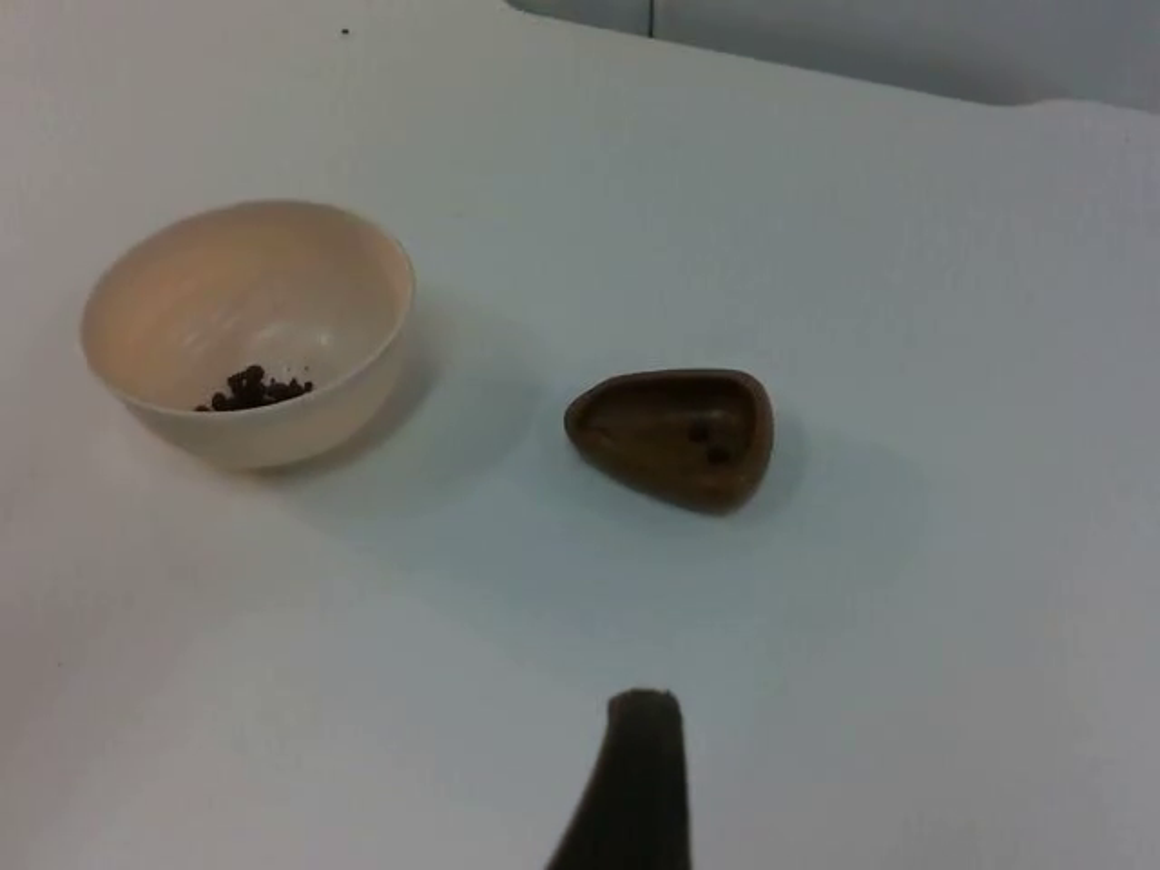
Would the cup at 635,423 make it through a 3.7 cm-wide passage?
no

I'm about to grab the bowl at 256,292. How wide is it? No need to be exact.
Around 14 cm across.

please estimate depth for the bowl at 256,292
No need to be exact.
It's roughly 55 cm from the lens.

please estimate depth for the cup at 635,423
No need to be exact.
I'd say 52 cm.

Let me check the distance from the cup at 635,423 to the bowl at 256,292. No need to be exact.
It's about 20 cm.

